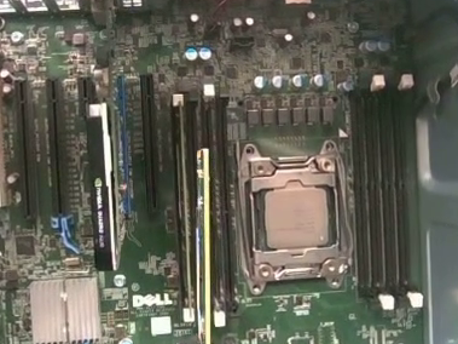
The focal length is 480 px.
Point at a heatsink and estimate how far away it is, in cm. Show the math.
Location: (64, 309)
Opposite edges: (30, 313), (99, 308)
Apparent size = sqrt((99 - 30)**2 + (313 - 308)**2) = 69 px
Physical size ~ 4.4 cm
Depth = focal length * physical size / apparent size = 480 * 4.4 / 69 = 30.6 cm
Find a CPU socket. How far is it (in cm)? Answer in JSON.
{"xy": [295, 217], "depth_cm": 32.3}
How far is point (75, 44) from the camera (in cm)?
31.7
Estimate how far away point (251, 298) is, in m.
0.330
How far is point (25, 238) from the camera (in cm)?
31.8
